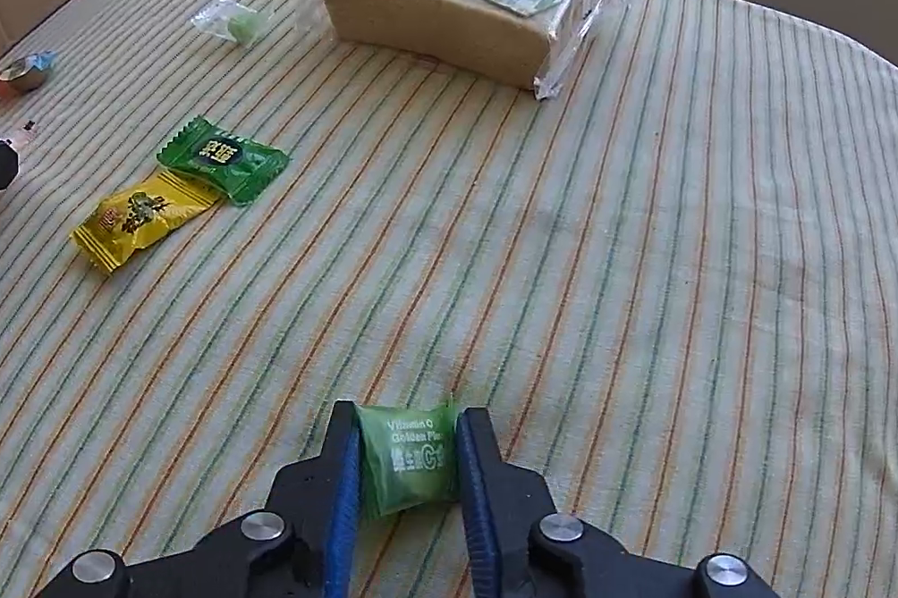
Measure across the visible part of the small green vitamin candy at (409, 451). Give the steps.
True size ≈ 2.1 cm
Opposite edges: (405, 408), (416, 507)
Size in the image = √((416 - 405)² + (507 - 408)²) = 100 px
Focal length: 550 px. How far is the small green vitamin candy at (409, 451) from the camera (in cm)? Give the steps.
Distance from the camera = focal length × true size / size in the image = 550 × 2.1 / 100 = 11.6 cm
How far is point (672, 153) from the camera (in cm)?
17.7
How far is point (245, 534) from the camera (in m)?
0.073
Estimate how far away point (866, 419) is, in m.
0.115
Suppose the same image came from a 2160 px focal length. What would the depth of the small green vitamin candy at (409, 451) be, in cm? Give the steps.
Distance from the camera = focal length × true size / size in the image = 2160 × 2.1 / 100 = 45.4 cm
